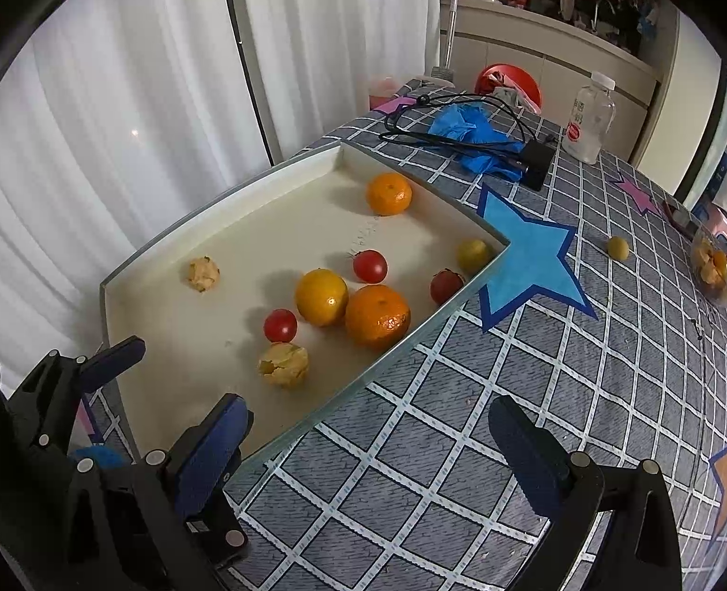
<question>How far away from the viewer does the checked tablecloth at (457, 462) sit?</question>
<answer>5.6 inches</answer>
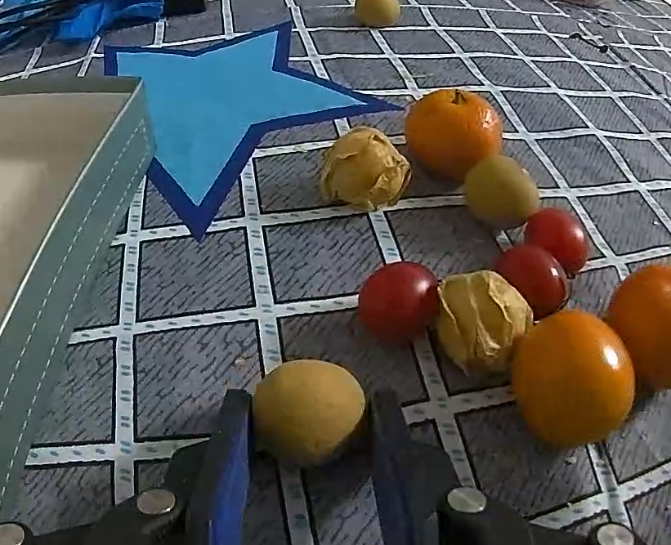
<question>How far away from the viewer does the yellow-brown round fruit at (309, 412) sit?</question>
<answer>4.1 inches</answer>
